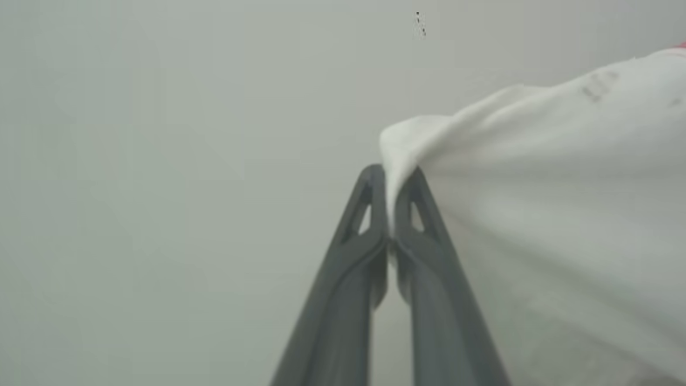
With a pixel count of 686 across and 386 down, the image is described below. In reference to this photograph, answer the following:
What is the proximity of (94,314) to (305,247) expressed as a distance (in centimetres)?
29.7

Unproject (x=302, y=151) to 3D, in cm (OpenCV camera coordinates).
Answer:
(-5.4, -5.7, 59.4)

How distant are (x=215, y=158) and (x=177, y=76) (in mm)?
115

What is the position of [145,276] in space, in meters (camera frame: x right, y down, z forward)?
(-0.262, 0.110, 0.633)

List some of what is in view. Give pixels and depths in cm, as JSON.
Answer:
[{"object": "pale blank wall", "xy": [114, 64], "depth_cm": 57.0}]

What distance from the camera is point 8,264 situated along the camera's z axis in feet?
2.071

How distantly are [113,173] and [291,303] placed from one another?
29.1cm

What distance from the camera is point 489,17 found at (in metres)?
0.550

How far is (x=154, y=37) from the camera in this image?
0.563 metres

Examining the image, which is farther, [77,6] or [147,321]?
[147,321]

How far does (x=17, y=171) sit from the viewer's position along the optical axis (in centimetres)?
60.4

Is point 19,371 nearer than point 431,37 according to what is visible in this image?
No

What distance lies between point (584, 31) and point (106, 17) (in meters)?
0.635

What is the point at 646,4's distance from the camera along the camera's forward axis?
538mm

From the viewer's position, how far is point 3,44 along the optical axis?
527 mm

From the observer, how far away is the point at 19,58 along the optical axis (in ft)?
1.755

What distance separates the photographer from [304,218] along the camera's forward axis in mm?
613
